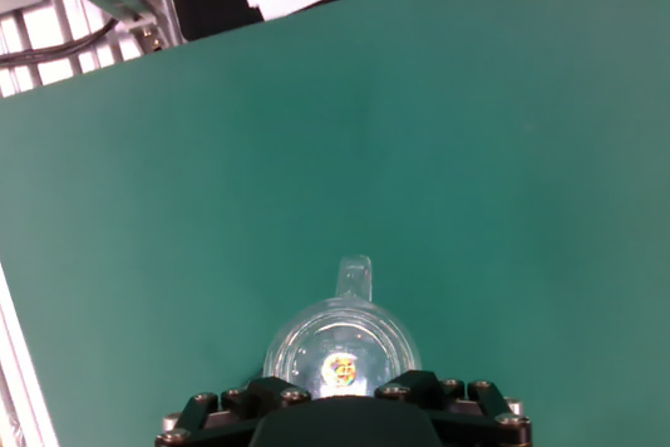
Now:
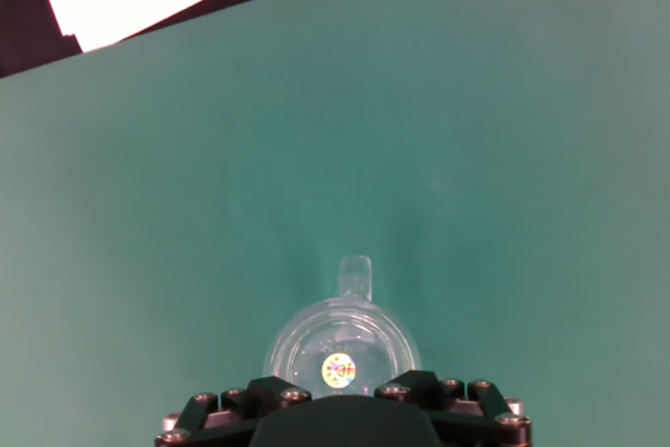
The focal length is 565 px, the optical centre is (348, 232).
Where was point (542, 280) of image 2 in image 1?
[603, 203]
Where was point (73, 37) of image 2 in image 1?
[257, 8]
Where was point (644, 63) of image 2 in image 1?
out of view
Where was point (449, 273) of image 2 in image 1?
[532, 195]
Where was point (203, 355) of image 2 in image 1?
[342, 253]
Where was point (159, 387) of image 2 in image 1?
[307, 275]
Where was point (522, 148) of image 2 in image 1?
[593, 102]
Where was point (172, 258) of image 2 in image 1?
[322, 177]
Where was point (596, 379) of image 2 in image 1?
[640, 280]
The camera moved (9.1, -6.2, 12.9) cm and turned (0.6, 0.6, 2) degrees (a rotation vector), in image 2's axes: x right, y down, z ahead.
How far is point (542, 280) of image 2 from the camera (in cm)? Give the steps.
In image 1: (603, 203)
Lens distortion: small
Without the rotation = (603, 203) rotated by (-0.6, -0.6, -2) degrees = (595, 200)
Parallax in y = 200 − 280 = -80 px
Pixels from centre = 200 − 232 = -32 px
Depth = (focal length × move down − pixels from centre × move ahead) ÷ parallax = (565 × (-6.2) − (-32) × 12.9) ÷ (-80) = (-3503 − (-412.8)) ÷ (-80) = -3090.2 ÷ (-80) = 38.6 cm
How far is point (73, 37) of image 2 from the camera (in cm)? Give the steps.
In image 1: (257, 8)
Lens distortion: small
Without the rotation = (257, 8) rotated by (-0.6, -0.6, -2) degrees = (244, 18)
Parallax in x = 244 − 73 = 171 px
Pixels from centre = 244 − 348 = -104 px
Depth = (focal length × move right − pixels from centre × move ahead) ÷ parallax = (565 × 9.1 − (-104) × 12.9) ÷ 171 = (5141.5 − (-1341.6)) ÷ 171 = 6483.1 ÷ 171 = 37.9 cm
